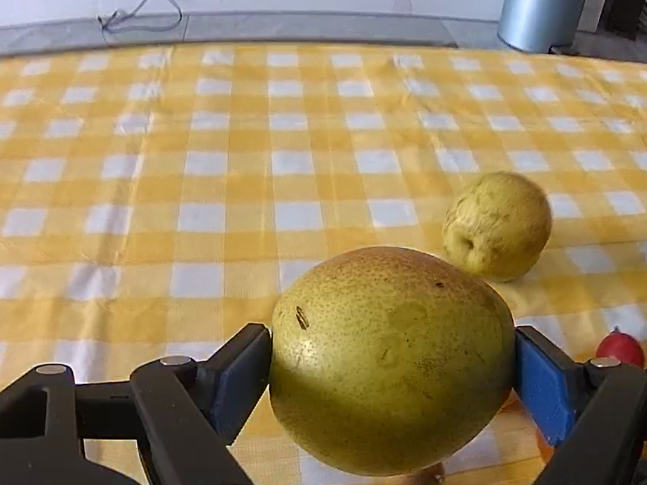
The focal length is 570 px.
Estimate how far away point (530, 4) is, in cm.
158.1
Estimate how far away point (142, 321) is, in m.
0.275
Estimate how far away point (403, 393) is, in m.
0.115
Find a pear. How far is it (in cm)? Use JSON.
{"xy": [393, 350], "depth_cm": 11.7}
